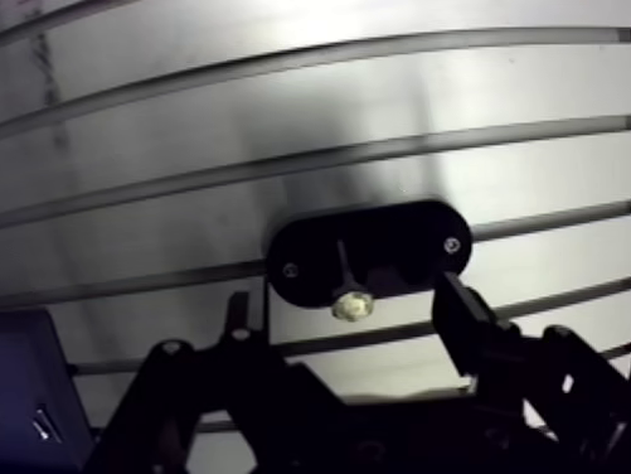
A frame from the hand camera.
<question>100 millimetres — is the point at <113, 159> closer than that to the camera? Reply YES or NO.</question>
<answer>NO</answer>
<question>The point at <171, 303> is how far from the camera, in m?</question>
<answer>0.251</answer>
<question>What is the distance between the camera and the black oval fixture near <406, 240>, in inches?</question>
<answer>9.3</answer>
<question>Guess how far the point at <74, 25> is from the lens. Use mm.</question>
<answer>204</answer>
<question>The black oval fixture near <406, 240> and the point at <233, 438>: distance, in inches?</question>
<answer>6.4</answer>
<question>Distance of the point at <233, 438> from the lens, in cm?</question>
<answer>28.0</answer>
